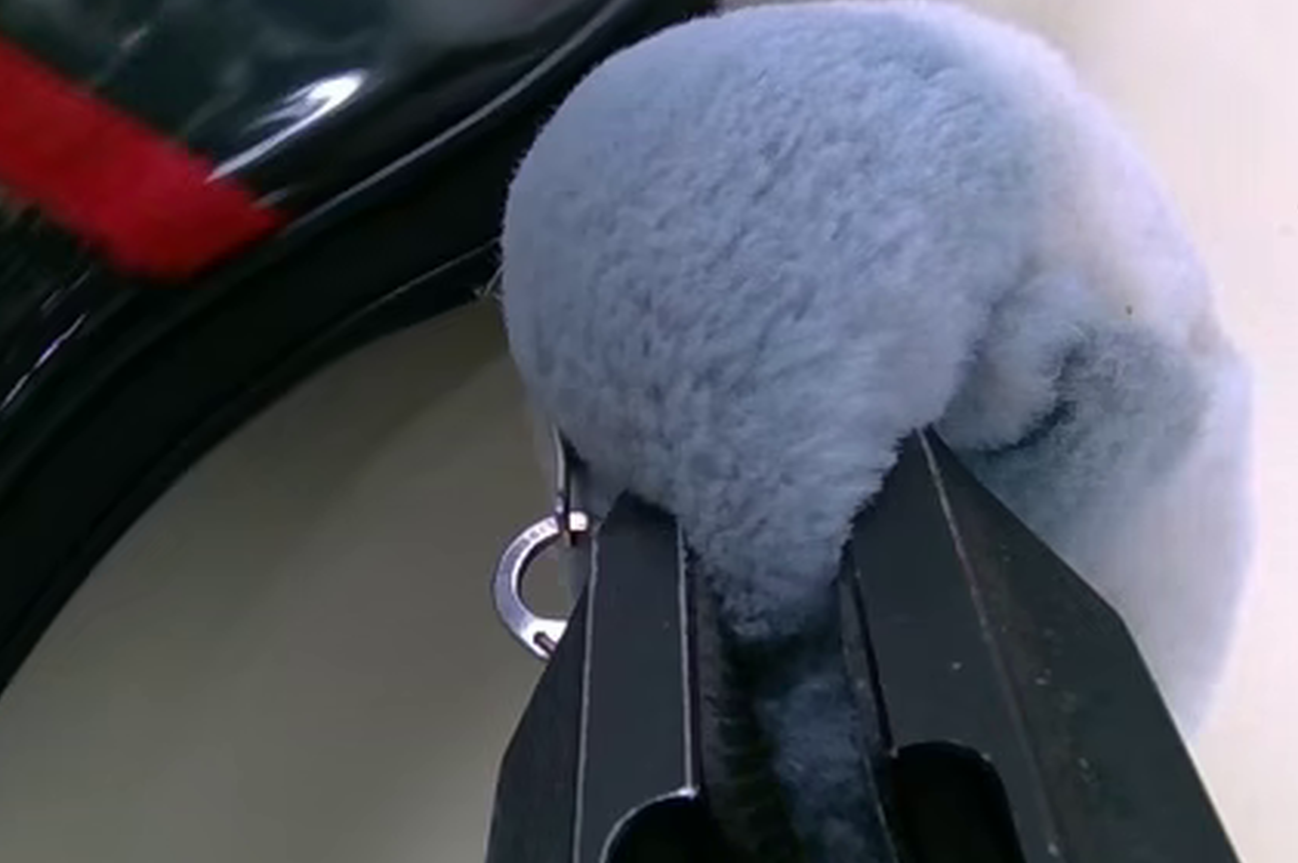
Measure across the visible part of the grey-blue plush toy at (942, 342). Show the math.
Real size ≈ 6.3 cm
Edge pixels: (500, 243), (1252, 412)
Size in the image = √((1252 − 500)² + (412 − 243)²) = 771 px
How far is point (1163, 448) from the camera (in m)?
0.094
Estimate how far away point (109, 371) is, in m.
0.118
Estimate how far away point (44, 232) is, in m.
0.118
